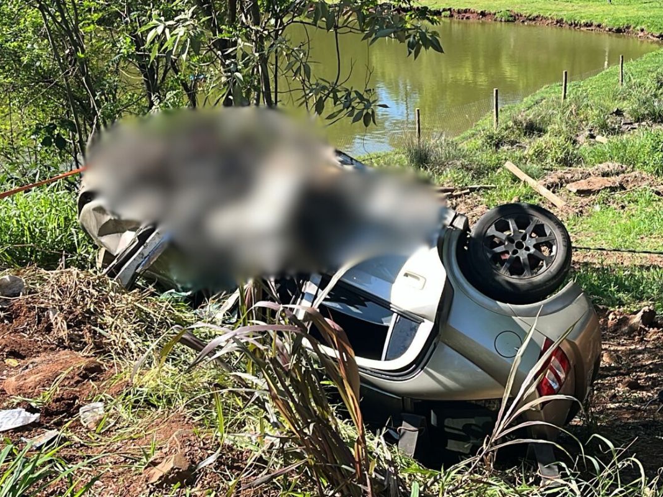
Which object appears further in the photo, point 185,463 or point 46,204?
point 46,204

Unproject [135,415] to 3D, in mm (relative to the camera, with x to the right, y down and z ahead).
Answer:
(-794, 679, 2930)

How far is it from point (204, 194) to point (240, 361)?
2.33m

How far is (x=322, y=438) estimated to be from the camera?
6.73 ft

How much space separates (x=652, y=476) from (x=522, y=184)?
7174 millimetres

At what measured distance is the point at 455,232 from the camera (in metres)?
3.13

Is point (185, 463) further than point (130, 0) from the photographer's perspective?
No

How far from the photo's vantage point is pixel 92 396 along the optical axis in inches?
121

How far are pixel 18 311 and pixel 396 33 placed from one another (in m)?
2.43

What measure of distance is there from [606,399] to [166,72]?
150 inches

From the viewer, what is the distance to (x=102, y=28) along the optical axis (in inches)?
267

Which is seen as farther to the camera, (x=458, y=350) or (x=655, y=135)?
(x=655, y=135)

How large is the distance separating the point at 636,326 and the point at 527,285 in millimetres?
2737

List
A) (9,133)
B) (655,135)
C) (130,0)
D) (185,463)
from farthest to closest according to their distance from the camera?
(655,135), (9,133), (130,0), (185,463)

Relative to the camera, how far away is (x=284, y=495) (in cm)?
232

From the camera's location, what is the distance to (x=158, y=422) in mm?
2877

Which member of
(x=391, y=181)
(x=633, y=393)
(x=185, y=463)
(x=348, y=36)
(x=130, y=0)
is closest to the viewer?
(x=391, y=181)

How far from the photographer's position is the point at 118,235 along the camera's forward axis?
12.6 feet

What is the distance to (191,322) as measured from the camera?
361 centimetres

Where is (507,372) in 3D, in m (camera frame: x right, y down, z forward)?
(0.72, 0.51, 2.95)

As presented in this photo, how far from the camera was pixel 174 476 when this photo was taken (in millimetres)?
2436

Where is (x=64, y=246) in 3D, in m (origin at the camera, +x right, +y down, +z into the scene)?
(-1.72, -0.01, 4.65)

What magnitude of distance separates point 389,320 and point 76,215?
8.29ft
